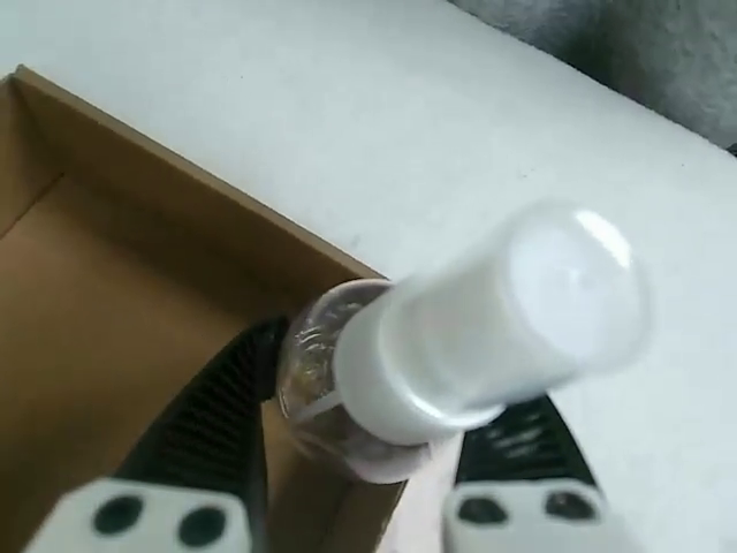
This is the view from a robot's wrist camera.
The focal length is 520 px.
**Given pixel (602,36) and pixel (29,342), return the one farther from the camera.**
Pixel (602,36)

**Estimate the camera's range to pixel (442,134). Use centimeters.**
24.4 cm

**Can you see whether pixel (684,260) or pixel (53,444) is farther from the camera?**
Pixel (684,260)

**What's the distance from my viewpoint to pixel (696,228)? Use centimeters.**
25.4 cm

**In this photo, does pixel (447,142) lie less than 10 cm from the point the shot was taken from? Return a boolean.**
False

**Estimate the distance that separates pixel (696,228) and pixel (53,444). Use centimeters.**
28.3 cm

